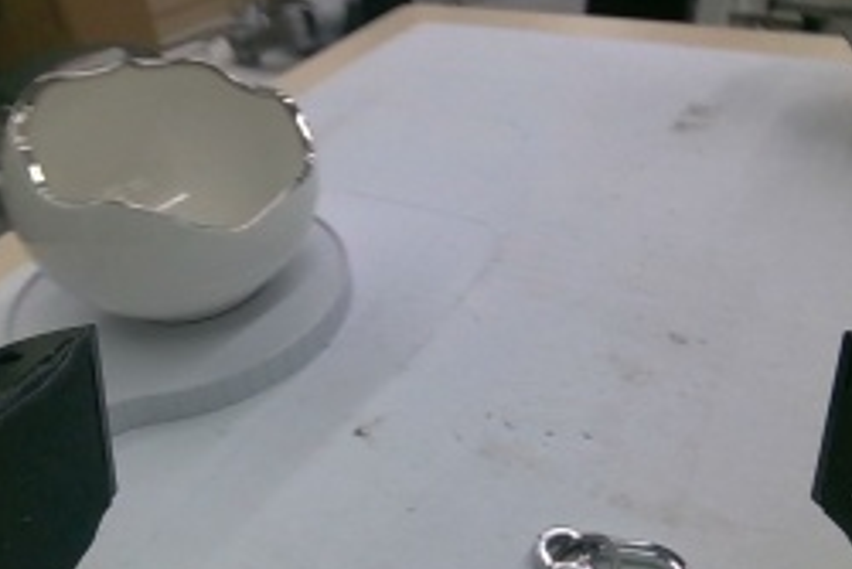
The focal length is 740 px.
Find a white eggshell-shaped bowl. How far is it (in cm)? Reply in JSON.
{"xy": [161, 178], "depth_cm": 37.3}
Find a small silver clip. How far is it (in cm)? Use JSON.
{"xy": [581, 560], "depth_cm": 23.9}
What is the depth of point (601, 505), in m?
0.26
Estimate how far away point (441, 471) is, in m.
0.28
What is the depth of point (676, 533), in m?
0.25
